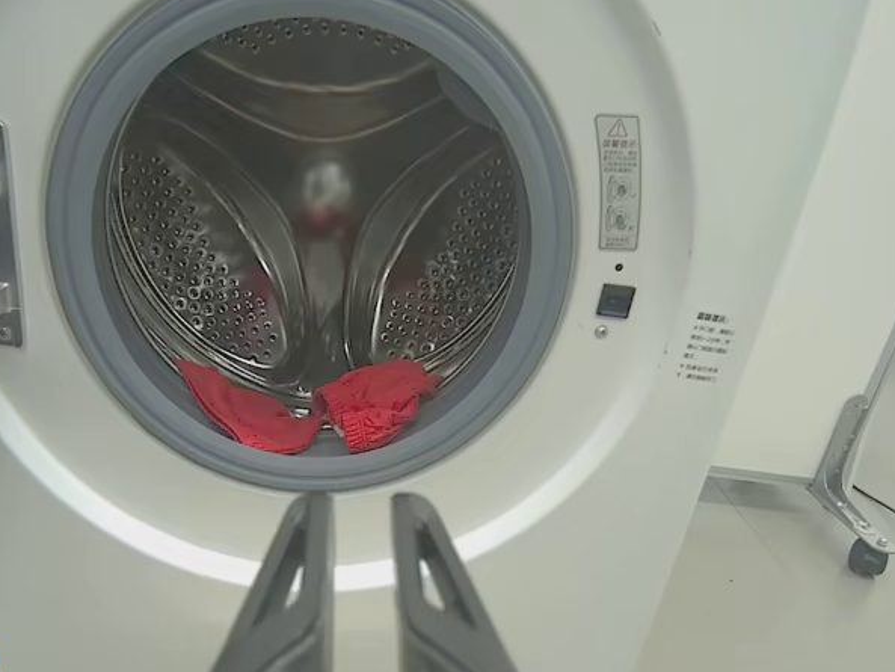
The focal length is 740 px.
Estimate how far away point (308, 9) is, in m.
0.39
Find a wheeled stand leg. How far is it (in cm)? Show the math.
Location: (868, 554)
Edges: (836, 425), (863, 575)
Size in the image = sqrt((863 - 836)^2 + (575 - 425)^2) = 152 px
Actual size: about 22.2 cm
Distance = focal length * actual size / size in the image = 740 * 22.2 / 152 = 108.1 cm
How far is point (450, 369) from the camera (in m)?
0.50
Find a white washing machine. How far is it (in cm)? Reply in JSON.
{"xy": [553, 79], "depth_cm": 39.3}
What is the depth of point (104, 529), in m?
0.49
